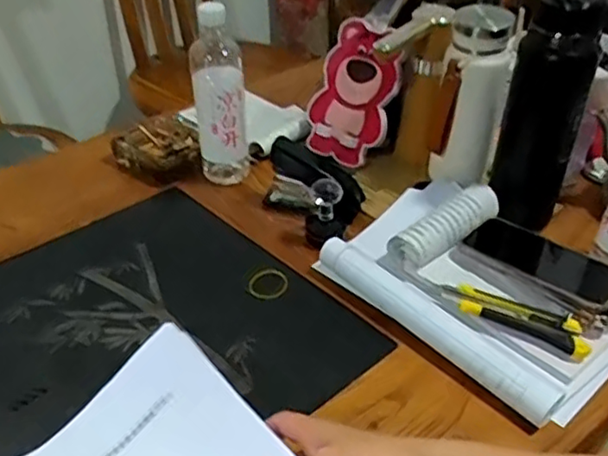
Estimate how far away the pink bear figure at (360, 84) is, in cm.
87.4
